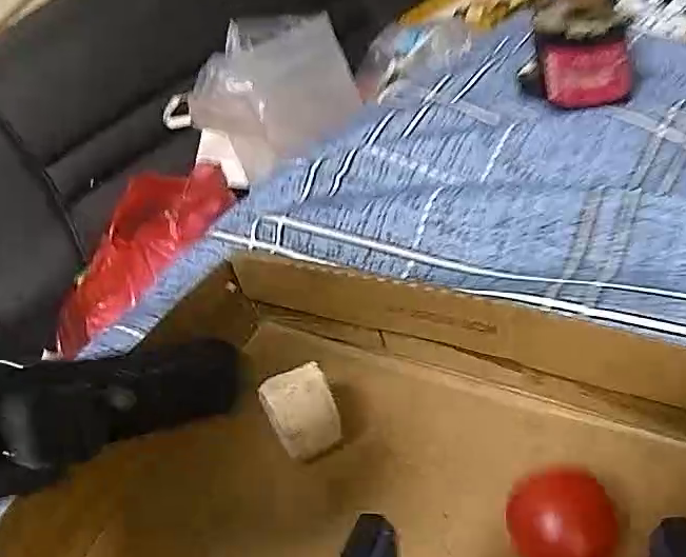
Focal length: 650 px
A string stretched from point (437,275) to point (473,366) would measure 61 mm.
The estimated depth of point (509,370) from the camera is 208 mm.
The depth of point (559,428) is 196 mm.
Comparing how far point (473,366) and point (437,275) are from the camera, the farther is point (437,275).
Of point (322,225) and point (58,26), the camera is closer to point (322,225).
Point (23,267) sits 909 mm from the camera.
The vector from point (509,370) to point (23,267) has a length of 893 mm.
